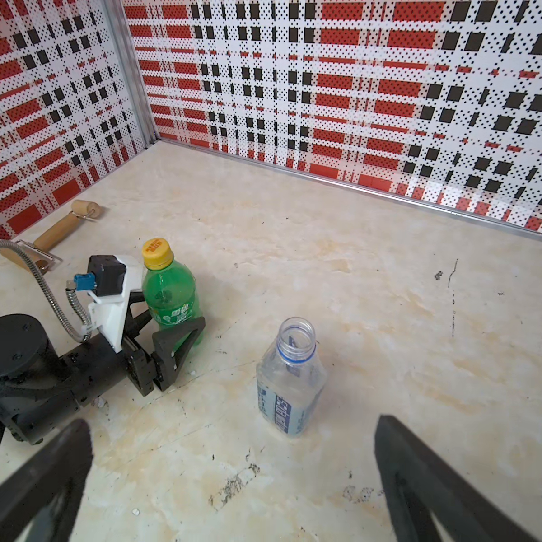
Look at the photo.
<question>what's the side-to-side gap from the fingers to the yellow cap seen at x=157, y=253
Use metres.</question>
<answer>left 0.082 m</answer>
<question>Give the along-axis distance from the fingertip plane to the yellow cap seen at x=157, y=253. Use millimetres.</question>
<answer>227 mm</answer>
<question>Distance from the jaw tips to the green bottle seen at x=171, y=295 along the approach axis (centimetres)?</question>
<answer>23.1 cm</answer>
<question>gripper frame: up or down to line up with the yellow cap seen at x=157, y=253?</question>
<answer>down</answer>
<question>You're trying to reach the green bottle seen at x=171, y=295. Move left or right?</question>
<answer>left</answer>
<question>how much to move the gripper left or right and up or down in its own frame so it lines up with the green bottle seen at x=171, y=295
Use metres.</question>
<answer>left 0.073 m, down 0.093 m</answer>
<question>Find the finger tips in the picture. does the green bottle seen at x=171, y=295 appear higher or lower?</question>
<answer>higher</answer>
